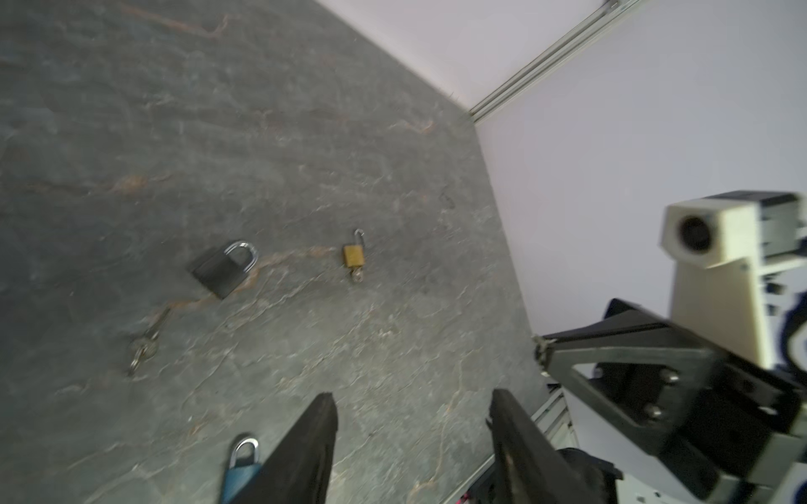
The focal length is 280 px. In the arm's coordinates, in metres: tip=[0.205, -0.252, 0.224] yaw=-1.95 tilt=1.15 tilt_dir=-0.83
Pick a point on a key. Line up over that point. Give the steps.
Key: at (144, 345)
Going straight down, the gripper lands at: (217, 414)
Gap right in the picture: about -0.059 m
Gap up in the picture: about 0.041 m
Picture right, in the arm's axes = (cos(yaw), sin(yaw)) = (cos(-1.95), sin(-1.95)) = (-0.370, -0.929)
Picture up, in the arm's axes = (-sin(yaw), cos(yaw)) = (0.929, -0.370)
Move = gap right * picture right + gap up * picture up = -0.059 * (-0.370, -0.929) + 0.041 * (0.929, -0.370) = (0.060, 0.040) m
Target = tip + move = (0.205, -0.252) + (0.060, 0.040) = (0.265, -0.212) m
Distance to move = sqrt(0.060^2 + 0.040^2) = 0.072 m
Lined up already (within 0.02 m)? 0.072 >= 0.02, so no
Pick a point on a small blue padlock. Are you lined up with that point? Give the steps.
Small blue padlock: at (242, 471)
Going straight down, the gripper lands at: (217, 414)
Gap right in the picture: about 0.024 m
Gap up in the picture: about -0.037 m
Picture right, in the arm's axes = (cos(yaw), sin(yaw)) = (cos(-1.95), sin(-1.95)) = (-0.370, -0.929)
Picture up, in the arm's axes = (-sin(yaw), cos(yaw)) = (0.929, -0.370)
Move = gap right * picture right + gap up * picture up = 0.024 * (-0.370, -0.929) + (-0.037) * (0.929, -0.370) = (-0.043, -0.009) m
Target = tip + move = (0.205, -0.252) + (-0.043, -0.009) = (0.162, -0.261) m
Distance to move = sqrt((-0.043)^2 + (-0.009)^2) = 0.044 m
Lined up (within 0.02 m)? 0.044 >= 0.02, so no
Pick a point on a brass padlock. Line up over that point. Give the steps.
Brass padlock: at (354, 250)
Going straight down, the gripper lands at: (217, 414)
Gap right in the picture: about 0.100 m
Gap up in the picture: about 0.167 m
Picture right, in the arm's axes = (cos(yaw), sin(yaw)) = (cos(-1.95), sin(-1.95)) = (-0.370, -0.929)
Picture up, in the arm's axes = (-sin(yaw), cos(yaw)) = (0.929, -0.370)
Move = gap right * picture right + gap up * picture up = 0.100 * (-0.370, -0.929) + 0.167 * (0.929, -0.370) = (0.118, -0.155) m
Target = tip + move = (0.205, -0.252) + (0.118, -0.155) = (0.323, -0.407) m
Distance to move = sqrt(0.118^2 + (-0.155)^2) = 0.195 m
Lined up already (within 0.02 m)? 0.195 >= 0.02, so no
